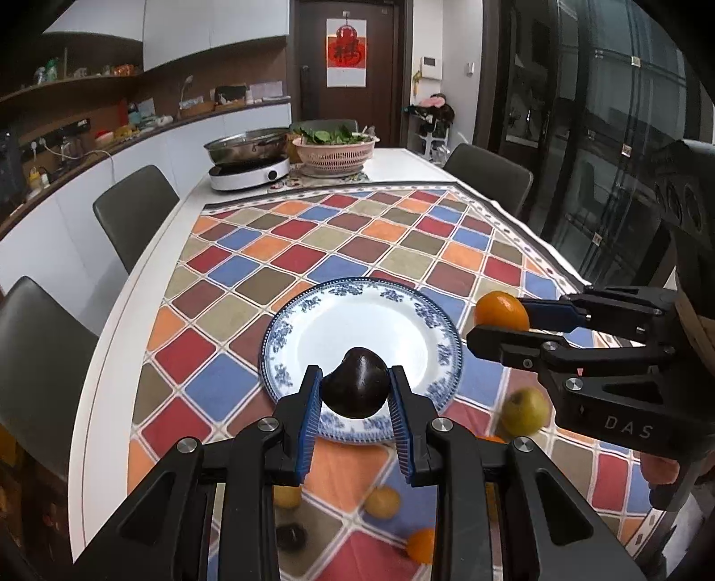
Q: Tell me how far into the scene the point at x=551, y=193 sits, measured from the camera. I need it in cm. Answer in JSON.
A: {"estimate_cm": 119.2}
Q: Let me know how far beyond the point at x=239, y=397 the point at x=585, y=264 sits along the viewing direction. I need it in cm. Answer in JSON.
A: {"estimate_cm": 79.7}
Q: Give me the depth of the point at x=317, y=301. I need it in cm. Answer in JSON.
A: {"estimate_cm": 34.0}
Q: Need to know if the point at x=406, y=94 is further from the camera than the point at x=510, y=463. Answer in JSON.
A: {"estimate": true}
